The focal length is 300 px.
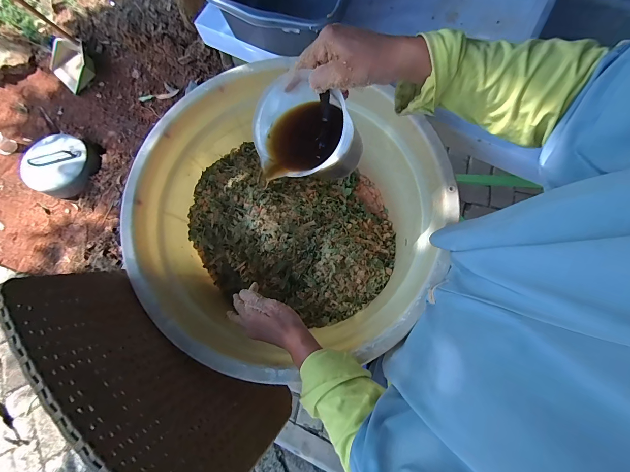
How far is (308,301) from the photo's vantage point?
635mm

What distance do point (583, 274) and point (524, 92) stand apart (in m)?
0.200

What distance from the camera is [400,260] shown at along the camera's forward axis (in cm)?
60.6

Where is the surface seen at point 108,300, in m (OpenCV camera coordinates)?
(-0.295, 0.092, 0.434)

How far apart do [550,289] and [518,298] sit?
0.026 m

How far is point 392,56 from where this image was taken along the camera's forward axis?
0.963 feet

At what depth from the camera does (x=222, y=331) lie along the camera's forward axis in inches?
19.98

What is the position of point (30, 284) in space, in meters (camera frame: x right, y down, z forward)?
(-0.337, 0.058, 0.361)

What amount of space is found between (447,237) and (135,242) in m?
0.483

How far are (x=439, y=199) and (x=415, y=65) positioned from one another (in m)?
0.245

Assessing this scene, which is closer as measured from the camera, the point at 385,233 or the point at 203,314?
the point at 203,314

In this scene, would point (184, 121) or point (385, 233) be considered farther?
point (385, 233)

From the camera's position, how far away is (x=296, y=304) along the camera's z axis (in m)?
0.630

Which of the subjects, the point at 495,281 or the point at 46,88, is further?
the point at 46,88

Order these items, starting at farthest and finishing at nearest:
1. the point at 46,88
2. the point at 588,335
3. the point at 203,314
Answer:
the point at 46,88, the point at 203,314, the point at 588,335

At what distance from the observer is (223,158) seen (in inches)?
26.57

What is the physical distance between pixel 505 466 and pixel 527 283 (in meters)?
0.124

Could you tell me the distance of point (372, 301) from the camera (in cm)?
60.0

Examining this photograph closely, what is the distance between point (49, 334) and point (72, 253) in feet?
4.326

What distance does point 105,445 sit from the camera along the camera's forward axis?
0.963 ft

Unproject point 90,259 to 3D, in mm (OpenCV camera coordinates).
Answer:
(-1005, 104, 1364)

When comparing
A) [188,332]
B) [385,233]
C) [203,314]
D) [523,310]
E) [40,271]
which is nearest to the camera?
[523,310]

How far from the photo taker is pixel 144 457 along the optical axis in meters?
0.309
